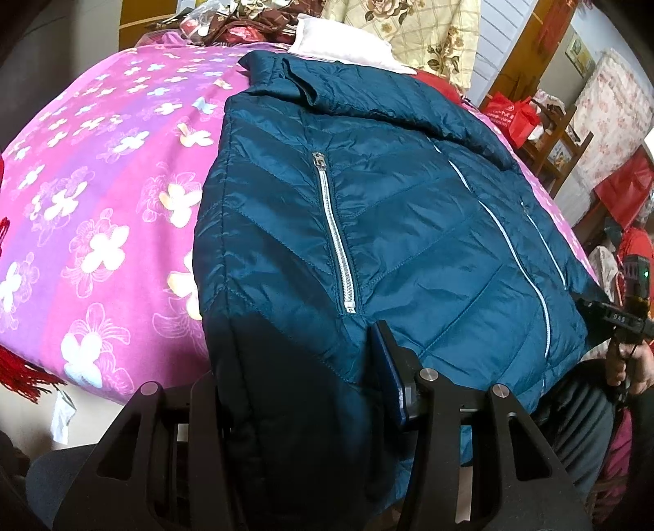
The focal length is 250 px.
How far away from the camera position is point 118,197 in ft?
0.476

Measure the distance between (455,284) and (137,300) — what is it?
0.641 ft

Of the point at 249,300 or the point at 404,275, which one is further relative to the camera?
the point at 404,275

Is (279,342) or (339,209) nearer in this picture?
(279,342)

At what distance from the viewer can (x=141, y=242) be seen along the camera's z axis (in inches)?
5.18

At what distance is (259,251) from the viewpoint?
118 millimetres

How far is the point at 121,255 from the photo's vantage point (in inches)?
4.87

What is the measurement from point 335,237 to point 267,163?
0.079 m

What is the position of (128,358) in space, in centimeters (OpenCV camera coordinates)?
(-10.3, 4.8, 9.7)

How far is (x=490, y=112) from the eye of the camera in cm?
109.8

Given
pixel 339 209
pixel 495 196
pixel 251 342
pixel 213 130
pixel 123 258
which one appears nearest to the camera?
pixel 251 342

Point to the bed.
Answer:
(82, 229)

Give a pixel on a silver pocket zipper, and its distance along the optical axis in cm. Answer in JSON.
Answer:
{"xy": [337, 241], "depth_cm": 15.6}

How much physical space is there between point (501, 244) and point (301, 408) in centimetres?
22.5

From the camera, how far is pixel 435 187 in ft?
0.709

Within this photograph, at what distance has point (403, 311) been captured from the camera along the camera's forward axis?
0.441 feet

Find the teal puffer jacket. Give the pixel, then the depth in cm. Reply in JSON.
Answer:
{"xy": [409, 229], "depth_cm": 17.4}

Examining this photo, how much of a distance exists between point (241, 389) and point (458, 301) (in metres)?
0.134

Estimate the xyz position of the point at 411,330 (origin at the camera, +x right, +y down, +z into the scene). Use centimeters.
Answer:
(4.7, 3.4, 12.8)

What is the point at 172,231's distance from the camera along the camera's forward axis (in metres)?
0.144
